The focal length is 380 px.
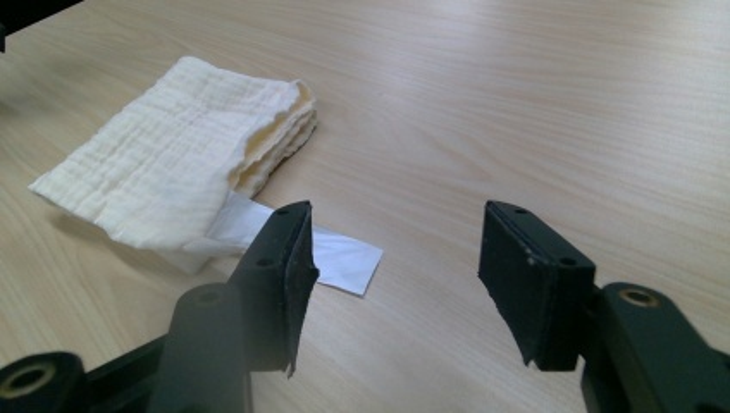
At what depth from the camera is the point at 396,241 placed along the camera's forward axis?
19.6 cm

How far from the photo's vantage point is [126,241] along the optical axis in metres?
0.197

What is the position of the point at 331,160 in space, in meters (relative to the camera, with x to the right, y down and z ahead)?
(-0.021, -0.029, 0.242)

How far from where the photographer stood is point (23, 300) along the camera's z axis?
0.674ft

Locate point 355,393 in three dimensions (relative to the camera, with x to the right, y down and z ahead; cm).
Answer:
(-0.4, 7.7, 15.2)

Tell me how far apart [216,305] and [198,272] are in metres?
0.152

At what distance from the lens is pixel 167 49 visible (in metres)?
0.379

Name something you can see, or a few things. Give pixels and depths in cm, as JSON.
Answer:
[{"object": "cloth", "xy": [173, 162], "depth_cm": 23.1}]

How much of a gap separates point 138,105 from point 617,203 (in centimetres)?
30.5

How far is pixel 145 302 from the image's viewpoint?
0.635 ft

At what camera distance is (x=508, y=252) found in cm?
8.4

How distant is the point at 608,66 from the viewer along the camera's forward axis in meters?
0.267

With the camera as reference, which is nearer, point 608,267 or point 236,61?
point 608,267

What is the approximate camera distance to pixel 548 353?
7.3 centimetres

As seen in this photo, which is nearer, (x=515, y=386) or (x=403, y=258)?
(x=515, y=386)

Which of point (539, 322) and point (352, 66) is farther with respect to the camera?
point (352, 66)

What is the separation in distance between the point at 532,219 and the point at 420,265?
0.102m

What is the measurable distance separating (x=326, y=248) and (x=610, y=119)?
7.62 inches
